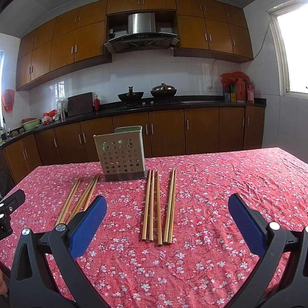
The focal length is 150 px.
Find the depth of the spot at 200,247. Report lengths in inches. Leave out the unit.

7.7

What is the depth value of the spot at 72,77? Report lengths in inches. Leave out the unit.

69.0

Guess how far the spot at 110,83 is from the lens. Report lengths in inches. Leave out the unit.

72.6

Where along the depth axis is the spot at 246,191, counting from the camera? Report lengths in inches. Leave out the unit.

12.0

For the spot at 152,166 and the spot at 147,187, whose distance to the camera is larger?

spot at 152,166

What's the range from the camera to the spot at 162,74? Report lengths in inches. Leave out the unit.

72.5

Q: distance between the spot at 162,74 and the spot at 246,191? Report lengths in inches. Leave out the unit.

77.5

